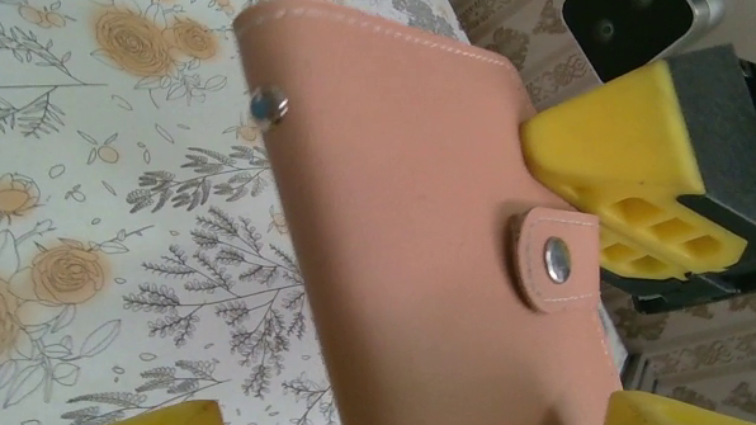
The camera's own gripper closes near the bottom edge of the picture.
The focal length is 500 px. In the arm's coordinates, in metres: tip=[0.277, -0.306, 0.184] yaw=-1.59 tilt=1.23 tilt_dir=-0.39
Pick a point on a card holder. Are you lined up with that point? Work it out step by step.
Card holder: at (426, 278)
Where the gripper would land if it went straight down: (414, 420)
Gap right in the picture ≈ -0.017 m (measured in the arm's xy plane; from this camera angle, the point appears right of the landing spot)
Gap up in the picture ≈ 0.016 m
Picture right, in the arm's axes = (cos(yaw), sin(yaw)) = (cos(-1.59), sin(-1.59)) = (-0.019, -1.000)
Picture up, in the arm's axes = (-sin(yaw), cos(yaw)) = (1.000, -0.019)
Move = gap right * picture right + gap up * picture up = -0.017 * (-0.019, -1.000) + 0.016 * (1.000, -0.019) = (0.016, 0.017) m
Goal = tip + move = (0.277, -0.306) + (0.016, 0.017) = (0.293, -0.289) m
Distance to move = sqrt(0.016^2 + 0.017^2) = 0.023 m
Lined up (within 0.02 m)? 0.023 >= 0.02, so no
